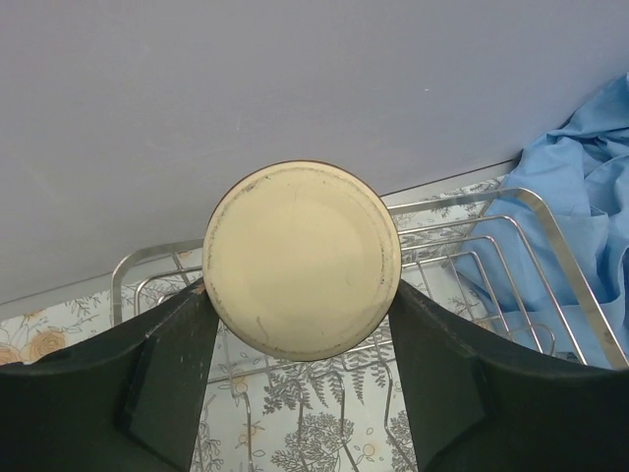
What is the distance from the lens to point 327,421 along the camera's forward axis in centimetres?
31.5

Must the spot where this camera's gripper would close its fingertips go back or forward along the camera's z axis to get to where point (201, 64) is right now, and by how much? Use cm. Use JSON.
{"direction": "forward", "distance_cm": 6.2}

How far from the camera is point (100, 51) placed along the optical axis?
0.601 feet

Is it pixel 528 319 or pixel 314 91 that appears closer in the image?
pixel 314 91

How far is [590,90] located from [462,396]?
46.7 centimetres

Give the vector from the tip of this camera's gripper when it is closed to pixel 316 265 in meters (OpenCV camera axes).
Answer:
(0.005, -0.010, -0.028)

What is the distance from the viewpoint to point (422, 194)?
426mm

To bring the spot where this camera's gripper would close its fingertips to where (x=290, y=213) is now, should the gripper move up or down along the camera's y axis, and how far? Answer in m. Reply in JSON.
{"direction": "up", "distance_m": 0.026}

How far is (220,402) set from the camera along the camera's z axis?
31.3 cm

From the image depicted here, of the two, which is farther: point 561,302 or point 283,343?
point 561,302

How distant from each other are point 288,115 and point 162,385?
220 mm

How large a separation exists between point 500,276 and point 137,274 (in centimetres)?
33.0

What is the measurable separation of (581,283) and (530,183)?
0.492 ft

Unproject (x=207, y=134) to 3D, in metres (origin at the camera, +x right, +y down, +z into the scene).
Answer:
(-0.067, -0.071, 0.259)

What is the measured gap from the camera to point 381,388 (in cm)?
32.9

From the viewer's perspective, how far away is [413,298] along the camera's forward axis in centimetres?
11.8

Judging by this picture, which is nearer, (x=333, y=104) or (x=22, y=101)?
(x=22, y=101)

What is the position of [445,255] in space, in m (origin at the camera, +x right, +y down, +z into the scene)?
(0.139, 0.016, 0.385)

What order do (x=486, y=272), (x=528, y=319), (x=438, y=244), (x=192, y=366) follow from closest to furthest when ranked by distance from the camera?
(x=192, y=366)
(x=528, y=319)
(x=486, y=272)
(x=438, y=244)

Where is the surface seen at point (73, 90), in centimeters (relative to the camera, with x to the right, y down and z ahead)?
(-12.0, -7.6, 19.6)

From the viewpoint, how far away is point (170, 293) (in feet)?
1.13

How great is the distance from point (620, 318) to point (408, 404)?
0.29 metres

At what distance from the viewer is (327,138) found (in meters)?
0.31

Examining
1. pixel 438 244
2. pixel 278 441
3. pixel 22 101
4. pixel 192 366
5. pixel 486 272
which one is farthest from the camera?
pixel 438 244

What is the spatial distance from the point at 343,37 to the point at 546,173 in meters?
0.29

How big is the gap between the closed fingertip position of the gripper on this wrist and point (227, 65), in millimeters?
143

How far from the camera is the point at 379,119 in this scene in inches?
12.31
